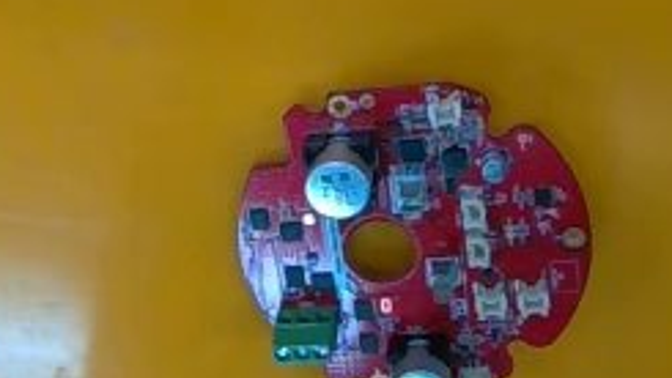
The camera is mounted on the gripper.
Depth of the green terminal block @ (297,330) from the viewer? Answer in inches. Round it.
Roughly 11 in.
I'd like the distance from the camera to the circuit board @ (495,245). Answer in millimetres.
Roughly 277 mm.
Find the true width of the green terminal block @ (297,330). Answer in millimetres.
roughly 16 mm
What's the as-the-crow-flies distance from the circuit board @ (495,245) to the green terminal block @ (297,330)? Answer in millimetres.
About 56 mm apart.
